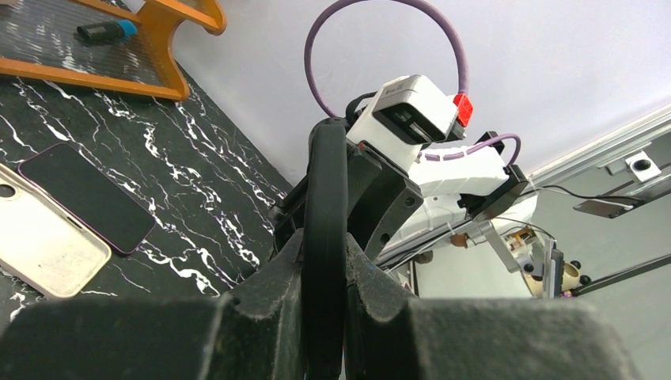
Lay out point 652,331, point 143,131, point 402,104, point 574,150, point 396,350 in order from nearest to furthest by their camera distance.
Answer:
point 396,350, point 402,104, point 143,131, point 574,150, point 652,331

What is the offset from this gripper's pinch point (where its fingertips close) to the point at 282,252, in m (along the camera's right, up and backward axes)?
(-0.012, -0.001, 0.040)

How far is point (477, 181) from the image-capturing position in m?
0.46

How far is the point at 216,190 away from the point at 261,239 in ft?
0.40

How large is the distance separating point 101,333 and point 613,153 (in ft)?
3.07

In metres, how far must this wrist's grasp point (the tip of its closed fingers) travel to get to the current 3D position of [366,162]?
0.09

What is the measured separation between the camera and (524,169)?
2.518 ft

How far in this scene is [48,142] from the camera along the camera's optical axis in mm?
403

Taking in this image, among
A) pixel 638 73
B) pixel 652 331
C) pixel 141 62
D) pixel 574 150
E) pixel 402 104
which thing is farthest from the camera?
pixel 652 331

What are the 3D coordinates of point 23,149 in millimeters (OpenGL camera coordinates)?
(-341, 49, -377)

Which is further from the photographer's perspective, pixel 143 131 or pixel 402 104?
pixel 143 131

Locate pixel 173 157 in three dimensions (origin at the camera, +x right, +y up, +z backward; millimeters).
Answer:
(-254, 58, -556)

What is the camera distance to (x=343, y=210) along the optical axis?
0.10 m

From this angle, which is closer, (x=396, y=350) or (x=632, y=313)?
(x=396, y=350)

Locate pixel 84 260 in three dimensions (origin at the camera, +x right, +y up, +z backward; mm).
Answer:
(-265, -72, -366)

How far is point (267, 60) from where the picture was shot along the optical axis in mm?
720

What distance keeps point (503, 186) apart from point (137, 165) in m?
0.52

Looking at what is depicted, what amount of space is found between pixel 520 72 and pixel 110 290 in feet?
2.52

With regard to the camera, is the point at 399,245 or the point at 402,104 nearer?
the point at 402,104

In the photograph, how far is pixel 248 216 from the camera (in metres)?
0.64

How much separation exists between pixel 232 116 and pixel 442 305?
0.79 m

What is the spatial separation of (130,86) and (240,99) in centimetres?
27.1

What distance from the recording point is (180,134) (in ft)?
1.97

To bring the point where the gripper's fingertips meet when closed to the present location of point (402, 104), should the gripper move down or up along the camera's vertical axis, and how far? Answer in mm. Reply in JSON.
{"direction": "up", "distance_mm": 74}

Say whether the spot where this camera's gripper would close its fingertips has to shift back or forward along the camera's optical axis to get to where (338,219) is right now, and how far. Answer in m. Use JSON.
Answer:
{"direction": "back", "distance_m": 0.055}

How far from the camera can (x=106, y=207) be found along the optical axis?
0.41 m

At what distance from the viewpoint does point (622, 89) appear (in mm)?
662
